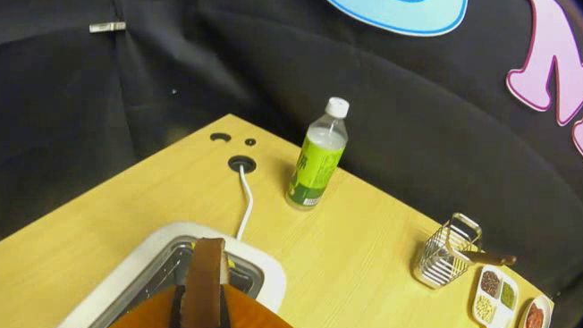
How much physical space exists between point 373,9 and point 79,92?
72.4cm

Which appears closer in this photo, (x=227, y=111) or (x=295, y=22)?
(x=295, y=22)

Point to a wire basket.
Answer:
(446,252)

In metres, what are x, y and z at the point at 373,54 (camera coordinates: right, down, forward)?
(0.173, -0.237, 0.524)

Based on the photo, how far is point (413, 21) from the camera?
0.448 metres

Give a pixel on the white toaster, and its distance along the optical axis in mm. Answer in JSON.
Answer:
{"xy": [111, 297], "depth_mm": 152}

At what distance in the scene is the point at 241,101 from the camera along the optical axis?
0.731m

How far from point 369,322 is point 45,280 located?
44.7 centimetres

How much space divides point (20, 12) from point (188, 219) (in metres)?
0.642

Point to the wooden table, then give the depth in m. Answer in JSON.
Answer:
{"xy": [44, 271], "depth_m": 0.255}

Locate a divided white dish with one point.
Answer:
(494, 300)

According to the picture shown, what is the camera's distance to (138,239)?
356mm

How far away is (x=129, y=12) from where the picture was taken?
0.590 meters

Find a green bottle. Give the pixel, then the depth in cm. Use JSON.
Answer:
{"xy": [316, 154], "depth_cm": 44.1}

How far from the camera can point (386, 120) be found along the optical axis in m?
0.581

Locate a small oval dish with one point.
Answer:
[533, 325]

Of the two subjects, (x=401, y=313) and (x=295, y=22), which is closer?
(x=401, y=313)

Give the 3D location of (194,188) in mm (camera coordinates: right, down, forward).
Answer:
(-164, 47, 479)

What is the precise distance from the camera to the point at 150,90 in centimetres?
75.2

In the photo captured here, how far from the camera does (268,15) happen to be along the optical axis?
1.842 feet

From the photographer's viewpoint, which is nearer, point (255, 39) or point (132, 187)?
point (132, 187)

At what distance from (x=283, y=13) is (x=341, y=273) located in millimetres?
566

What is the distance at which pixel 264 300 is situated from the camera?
0.609 ft
